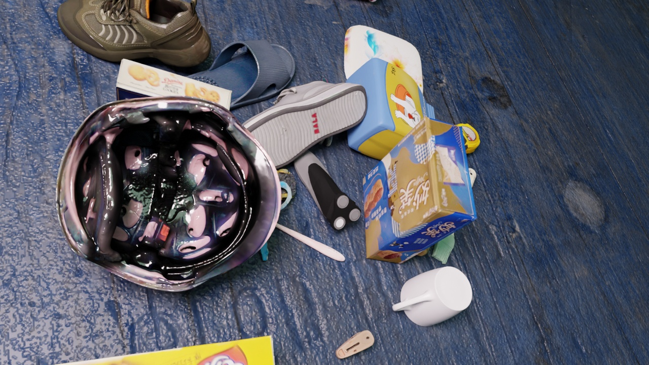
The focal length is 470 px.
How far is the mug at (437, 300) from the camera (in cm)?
72.5
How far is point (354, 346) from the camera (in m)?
0.670
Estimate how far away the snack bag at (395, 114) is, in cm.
87.9
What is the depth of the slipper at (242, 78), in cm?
78.4
